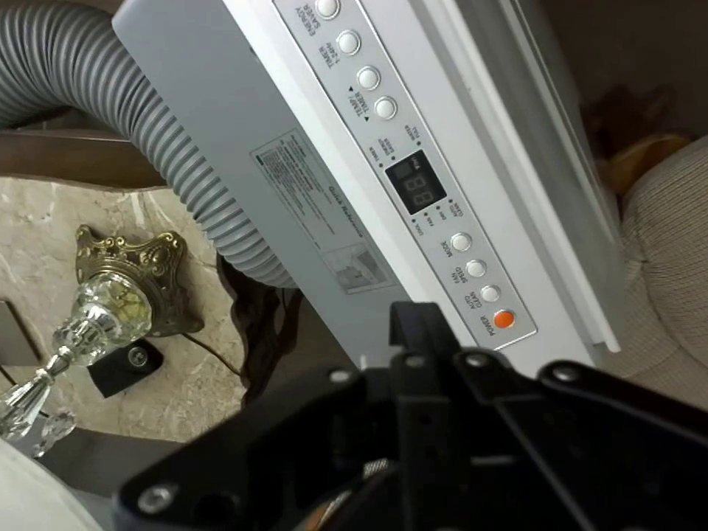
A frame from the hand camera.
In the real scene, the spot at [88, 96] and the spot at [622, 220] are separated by 71.8 centimeters, point to point.
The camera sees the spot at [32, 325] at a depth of 93.7 centimeters.
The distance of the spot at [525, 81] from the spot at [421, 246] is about 15.7 centimeters.
